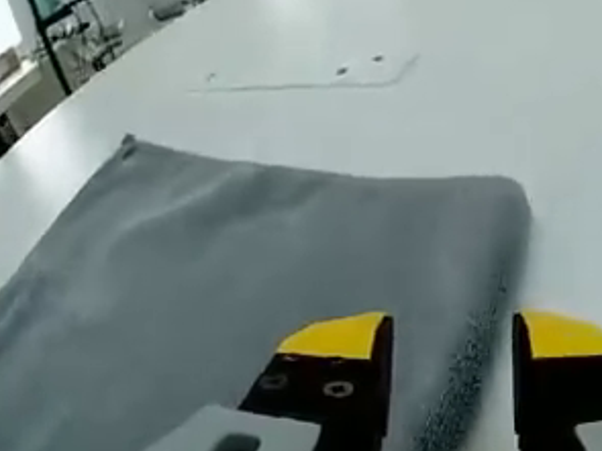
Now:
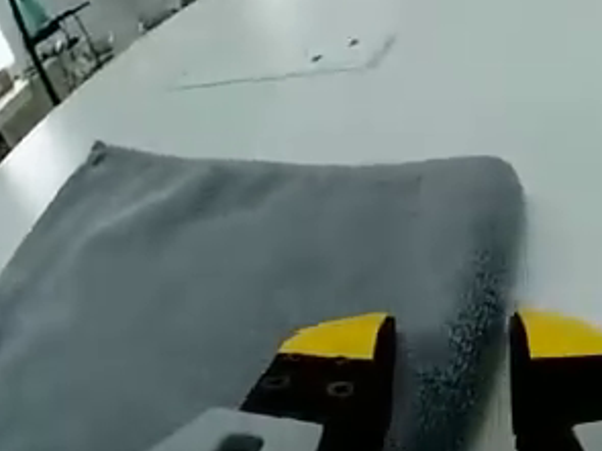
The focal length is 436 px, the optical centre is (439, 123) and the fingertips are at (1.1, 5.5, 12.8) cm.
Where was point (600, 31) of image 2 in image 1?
out of view
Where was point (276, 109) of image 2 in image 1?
[306, 118]
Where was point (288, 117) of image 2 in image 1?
[311, 125]
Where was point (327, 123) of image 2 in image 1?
[356, 135]
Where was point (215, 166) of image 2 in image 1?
[253, 167]
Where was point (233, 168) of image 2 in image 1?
[266, 171]
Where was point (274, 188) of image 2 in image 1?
[307, 193]
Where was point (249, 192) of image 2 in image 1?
[289, 196]
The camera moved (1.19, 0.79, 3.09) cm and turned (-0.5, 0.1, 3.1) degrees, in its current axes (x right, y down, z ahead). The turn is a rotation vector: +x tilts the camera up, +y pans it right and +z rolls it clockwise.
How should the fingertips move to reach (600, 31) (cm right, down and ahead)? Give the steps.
In image 1: out of view, so can't triangulate
Depth by eye: about 27.2 cm
Right of the camera: about 10.8 cm
Down from the camera: about -6.2 cm
From the fingertips = (right, down, depth) - fingertips = (10.8, -6.2, 27.2) - (1.1, 5.5, 12.8) = (9.7, -11.7, 14.4) cm
Between the fingers? no
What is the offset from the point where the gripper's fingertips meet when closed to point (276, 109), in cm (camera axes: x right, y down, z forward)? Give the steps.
In image 1: (306, 118)
Lens distortion: too large to triangulate
Depth by eye: about 29.6 cm
Right of the camera: about -11.6 cm
Down from the camera: about -1.0 cm
From the fingertips = (right, down, depth) - fingertips = (-11.6, -1.0, 29.6) - (1.1, 5.5, 12.8) = (-12.7, -6.5, 16.8) cm
Between the fingers? no
